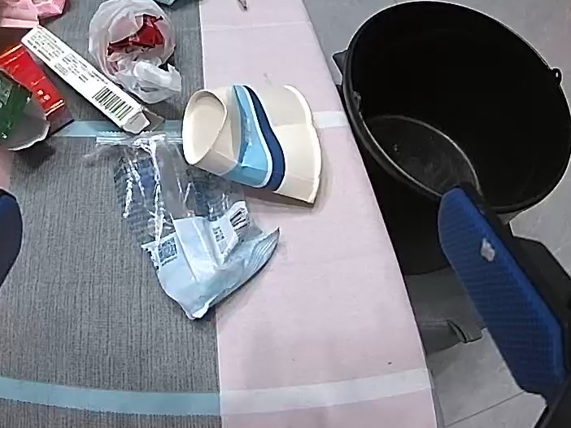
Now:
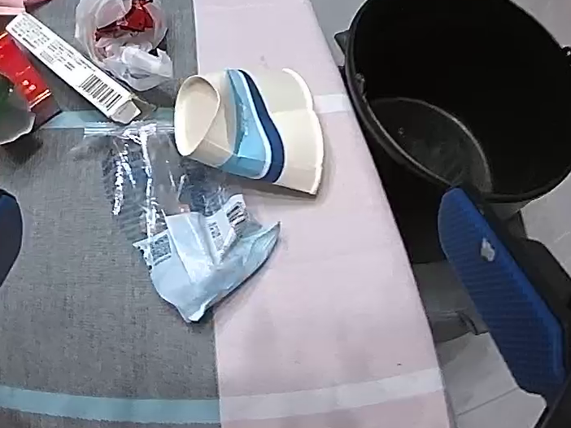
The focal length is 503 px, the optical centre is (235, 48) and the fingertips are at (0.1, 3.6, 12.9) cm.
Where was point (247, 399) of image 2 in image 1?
[246, 393]
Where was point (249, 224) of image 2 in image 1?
[250, 229]
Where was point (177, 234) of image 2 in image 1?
[183, 237]
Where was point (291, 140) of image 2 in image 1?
[291, 152]
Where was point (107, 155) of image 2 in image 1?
[118, 163]
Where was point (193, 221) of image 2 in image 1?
[199, 225]
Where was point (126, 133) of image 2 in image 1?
[136, 143]
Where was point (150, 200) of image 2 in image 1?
[157, 205]
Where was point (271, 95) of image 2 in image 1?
[273, 110]
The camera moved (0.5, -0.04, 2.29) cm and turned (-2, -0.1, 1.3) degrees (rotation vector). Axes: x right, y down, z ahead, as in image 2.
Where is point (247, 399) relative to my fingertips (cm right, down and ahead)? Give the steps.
Same point in image 1: (246, 393)
Lens distortion: large, but it mostly cancels out here
Without the rotation = (246, 393) rotated by (2, 0.1, -1.3) degrees = (254, 367)
Disparity in y = 367 − 399 = -32 px
Pixels from centre = 367 − 48 = 319 px
Depth = (focal length × move down − pixels from centre × move ahead) ÷ disparity = (503 × (-0.04) − 319 × 2.29) ÷ (-32) = (-20.12 − 730.51) ÷ (-32) = -750.63 ÷ (-32) = 23.5 cm
Right of the camera ≈ 0.7 cm
Down from the camera ≈ 20.0 cm
Offset = (right, down, depth) − fingertips = (0.7, 20.0, 23.5) − (0.1, 3.6, 12.9) = (0.6, 16.4, 10.6) cm
Would closing now pinch that exact spot? no
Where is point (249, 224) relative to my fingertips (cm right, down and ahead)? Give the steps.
Same point in image 1: (250, 229)
Lens distortion: too large to triangulate
Depth by eye ≈ 28.5 cm
Right of the camera ≈ 0.8 cm
Down from the camera ≈ 10.4 cm
Offset = (right, down, depth) − fingertips = (0.8, 10.4, 28.5) − (0.1, 3.6, 12.9) = (0.7, 6.8, 15.6) cm
Would closing now pinch that exact spot? no
